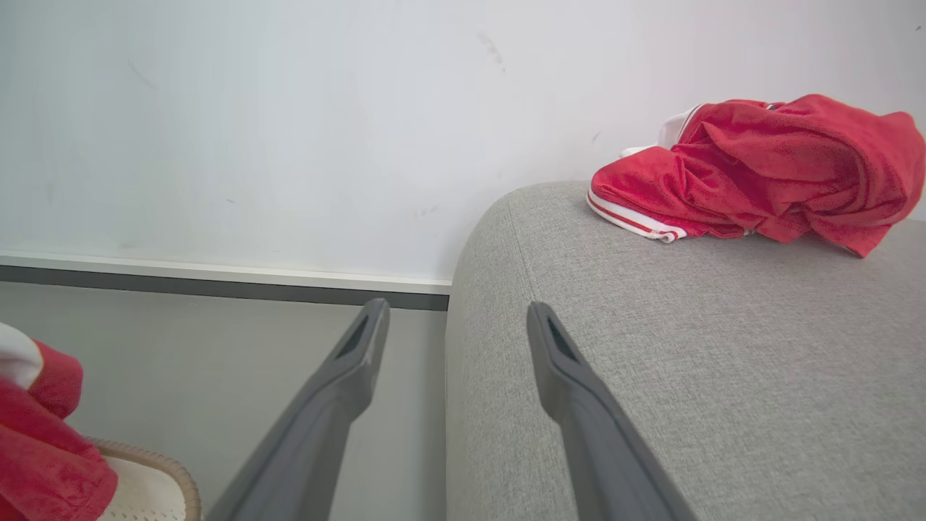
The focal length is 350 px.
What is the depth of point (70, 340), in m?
0.51
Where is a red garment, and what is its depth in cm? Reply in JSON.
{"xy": [783, 171], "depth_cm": 20.1}
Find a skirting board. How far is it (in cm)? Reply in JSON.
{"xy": [284, 288], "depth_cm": 62.7}
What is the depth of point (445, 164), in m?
0.49
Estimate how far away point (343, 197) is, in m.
0.52
